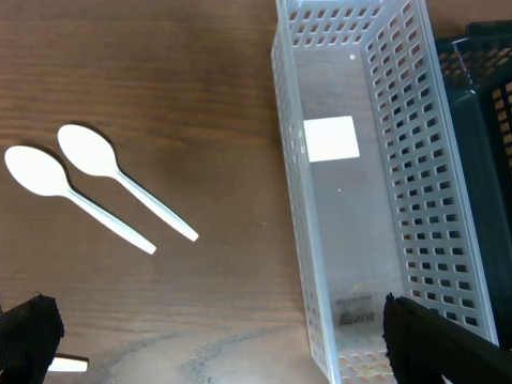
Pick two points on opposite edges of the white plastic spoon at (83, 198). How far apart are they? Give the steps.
Physical size ~ 14.4 cm
Edges: (5, 152), (131, 227)
Size in pixels = sqrt((131 - 5)**2 + (227 - 152)**2) = 147 px
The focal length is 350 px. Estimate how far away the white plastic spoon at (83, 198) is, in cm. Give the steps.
Distance = focal length * physical size / size in pixels = 350 * 14.4 / 147 = 34.3 cm
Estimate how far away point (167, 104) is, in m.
0.36
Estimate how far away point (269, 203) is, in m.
0.35
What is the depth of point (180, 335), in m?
0.33
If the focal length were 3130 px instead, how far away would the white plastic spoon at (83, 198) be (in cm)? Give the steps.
Distance = focal length * physical size / size in pixels = 3130 * 14.4 / 147 = 306.6 cm
